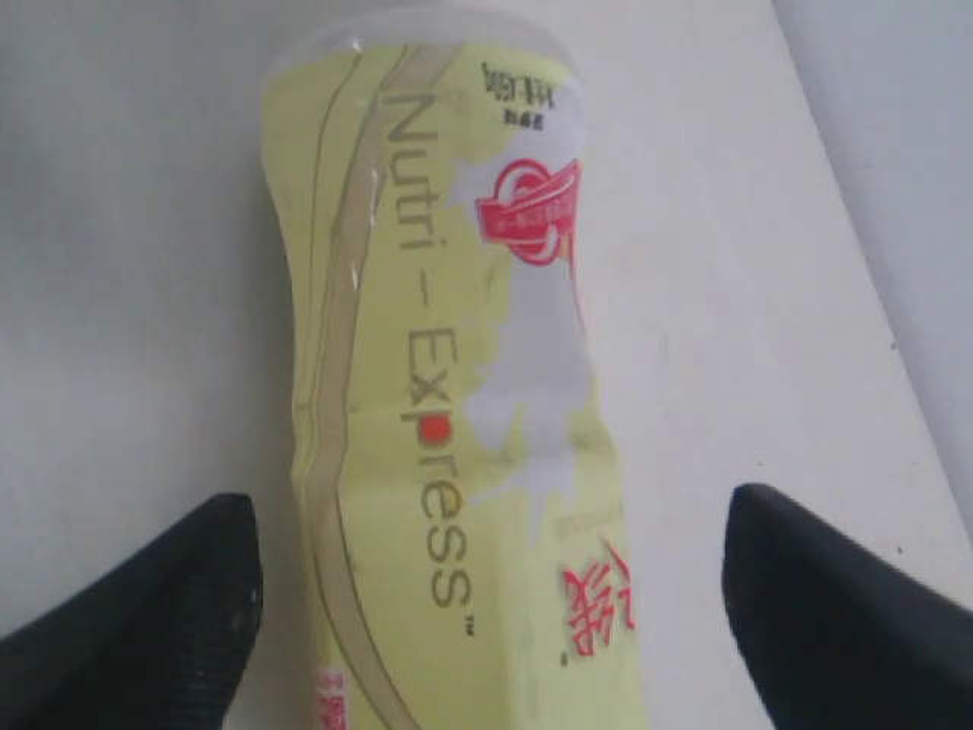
claw alignment to the yellow bottle seen at column 443, row 382 (centimetres; use signs: + is right and down): [-1, -2]
fingertip advance needed to reach the yellow bottle seen at column 443, row 382 (centimetres): 1
